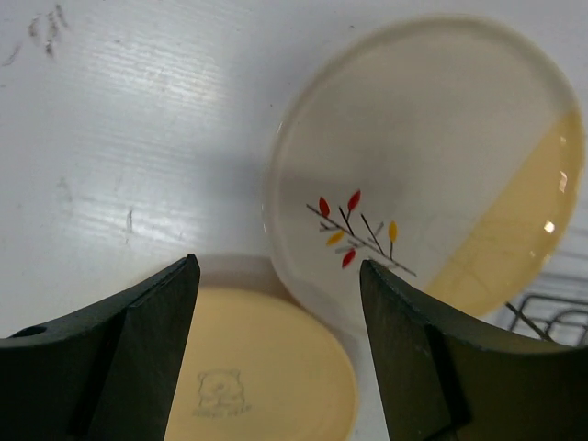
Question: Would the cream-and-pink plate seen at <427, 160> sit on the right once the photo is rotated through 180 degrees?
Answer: No.

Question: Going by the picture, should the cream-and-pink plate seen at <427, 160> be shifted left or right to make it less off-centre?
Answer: Left.

